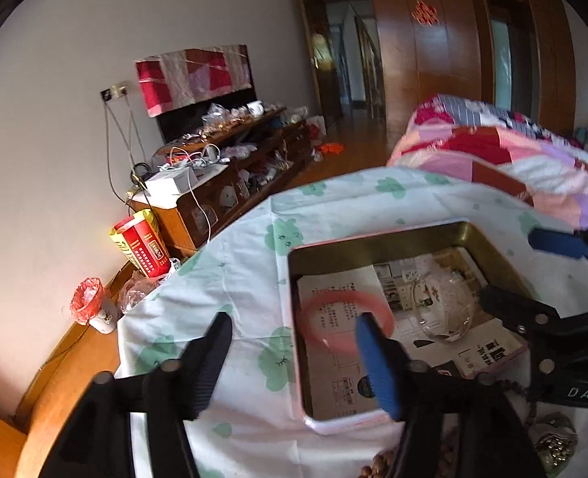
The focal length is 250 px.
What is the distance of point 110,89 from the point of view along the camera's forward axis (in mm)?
864

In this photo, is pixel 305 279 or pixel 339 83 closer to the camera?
pixel 305 279

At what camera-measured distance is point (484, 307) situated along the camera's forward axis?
0.11m

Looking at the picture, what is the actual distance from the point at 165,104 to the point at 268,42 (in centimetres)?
143.1

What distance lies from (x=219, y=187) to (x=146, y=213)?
1.344 ft

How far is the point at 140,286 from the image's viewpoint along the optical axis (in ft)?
3.32

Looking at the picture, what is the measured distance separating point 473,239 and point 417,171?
21.2 cm

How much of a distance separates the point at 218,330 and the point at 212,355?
1.3cm

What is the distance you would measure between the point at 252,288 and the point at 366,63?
486.4 centimetres

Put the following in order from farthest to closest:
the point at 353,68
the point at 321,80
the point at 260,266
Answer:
the point at 353,68
the point at 321,80
the point at 260,266

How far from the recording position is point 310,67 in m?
2.54

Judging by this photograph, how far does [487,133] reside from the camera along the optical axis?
1.944ft

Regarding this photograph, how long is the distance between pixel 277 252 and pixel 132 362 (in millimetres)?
195

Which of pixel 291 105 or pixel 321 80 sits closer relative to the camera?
pixel 291 105

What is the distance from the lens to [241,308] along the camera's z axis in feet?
0.73

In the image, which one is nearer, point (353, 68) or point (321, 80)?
point (321, 80)

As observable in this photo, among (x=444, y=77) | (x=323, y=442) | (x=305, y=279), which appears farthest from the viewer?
(x=444, y=77)

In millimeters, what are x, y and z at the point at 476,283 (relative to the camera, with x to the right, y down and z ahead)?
(185, 42, 198)

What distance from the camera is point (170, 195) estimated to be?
0.98 m

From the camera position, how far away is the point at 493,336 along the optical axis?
151 millimetres

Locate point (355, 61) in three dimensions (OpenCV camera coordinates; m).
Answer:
(1.195, -3.475, 3.796)

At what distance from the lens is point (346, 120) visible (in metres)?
3.48

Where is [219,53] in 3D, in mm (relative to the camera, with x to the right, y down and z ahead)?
(-490, -1249, 1258)
